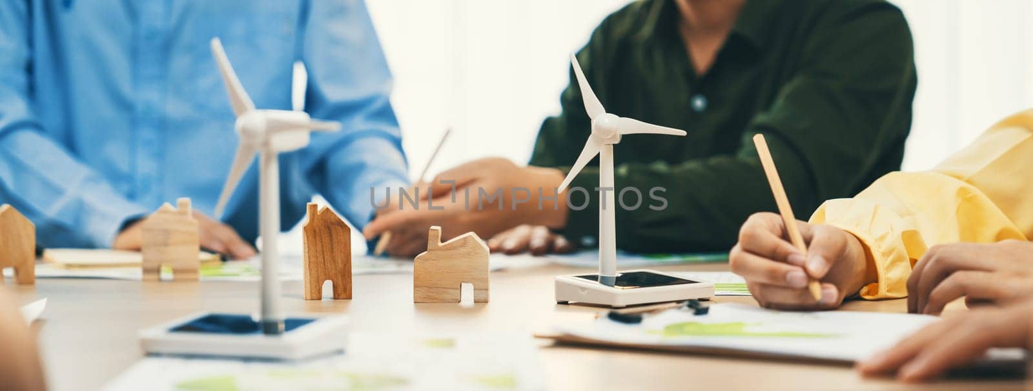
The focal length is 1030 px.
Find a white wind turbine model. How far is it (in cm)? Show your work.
Pixel: (271, 320)
Edges: (218, 39), (249, 355)
Size in pixels = √((249 − 218)² + (355 − 39)²) = 318 px
Physical size ≈ 16.6 cm
Depth = focal length × physical size / size in pixels = 1030 × 16.6 / 318 = 53.8 cm
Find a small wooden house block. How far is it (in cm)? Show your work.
Pixel: (327, 253)
Edges: (323, 207), (334, 298)
Size in pixels = √((334 − 323)² + (298 − 207)²) = 92 px
Physical size ≈ 6.5 cm
Depth = focal length × physical size / size in pixels = 1030 × 6.5 / 92 = 72.8 cm
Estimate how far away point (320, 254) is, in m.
0.736
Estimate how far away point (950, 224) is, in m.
0.779
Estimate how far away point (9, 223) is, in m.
0.828
